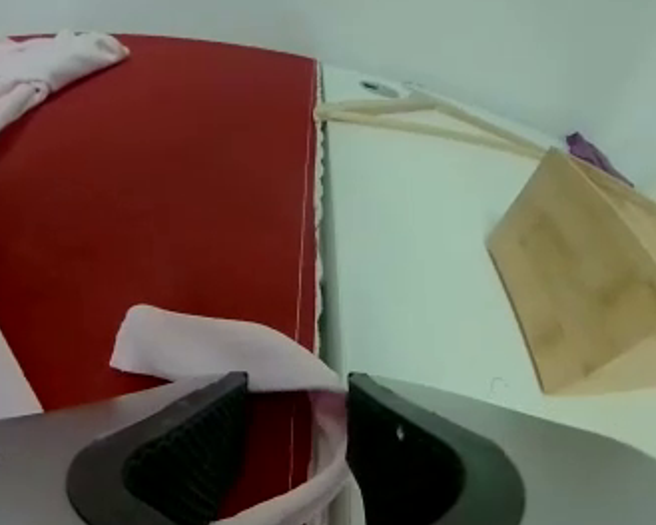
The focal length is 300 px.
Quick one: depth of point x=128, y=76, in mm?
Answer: 272
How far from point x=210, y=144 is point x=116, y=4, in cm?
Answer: 53.4
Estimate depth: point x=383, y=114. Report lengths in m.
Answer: 0.335
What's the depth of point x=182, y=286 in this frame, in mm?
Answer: 128
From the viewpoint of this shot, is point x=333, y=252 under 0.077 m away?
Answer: No
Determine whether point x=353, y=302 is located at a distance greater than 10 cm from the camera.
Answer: Yes
